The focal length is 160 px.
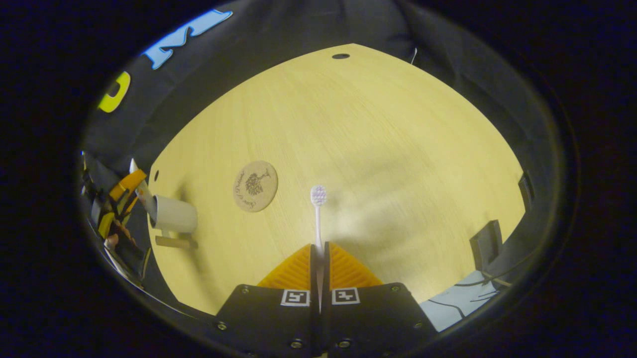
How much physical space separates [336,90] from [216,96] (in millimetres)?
492

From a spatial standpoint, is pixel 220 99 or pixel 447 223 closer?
pixel 447 223

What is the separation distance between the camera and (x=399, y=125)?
222 millimetres

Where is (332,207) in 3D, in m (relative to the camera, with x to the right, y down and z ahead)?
(0.018, 0.037, 0.212)

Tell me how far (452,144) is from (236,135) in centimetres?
43.1

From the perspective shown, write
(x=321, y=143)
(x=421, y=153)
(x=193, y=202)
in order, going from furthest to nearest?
(x=193, y=202) → (x=321, y=143) → (x=421, y=153)

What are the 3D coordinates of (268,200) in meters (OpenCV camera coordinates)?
(-0.077, 0.031, 0.238)

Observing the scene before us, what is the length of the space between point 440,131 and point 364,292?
0.28 metres

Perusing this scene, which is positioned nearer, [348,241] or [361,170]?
[348,241]

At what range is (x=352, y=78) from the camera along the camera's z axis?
0.29m

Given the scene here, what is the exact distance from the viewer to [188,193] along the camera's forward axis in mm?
311

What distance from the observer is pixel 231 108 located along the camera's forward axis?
381mm

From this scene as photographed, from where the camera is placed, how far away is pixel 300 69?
1.181 ft

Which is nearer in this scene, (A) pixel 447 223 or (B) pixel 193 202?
(A) pixel 447 223

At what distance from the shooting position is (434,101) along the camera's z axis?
21.6 cm

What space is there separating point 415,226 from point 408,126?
0.575 feet

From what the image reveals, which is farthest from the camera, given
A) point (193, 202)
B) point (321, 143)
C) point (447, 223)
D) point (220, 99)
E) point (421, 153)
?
point (220, 99)

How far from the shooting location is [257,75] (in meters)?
0.43

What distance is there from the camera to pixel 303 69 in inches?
13.98

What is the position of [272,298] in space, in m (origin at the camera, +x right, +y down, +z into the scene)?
(-0.025, 0.070, 0.061)

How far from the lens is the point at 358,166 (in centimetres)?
22.1

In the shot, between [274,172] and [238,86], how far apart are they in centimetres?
48.6

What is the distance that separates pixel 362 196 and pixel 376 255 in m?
0.09
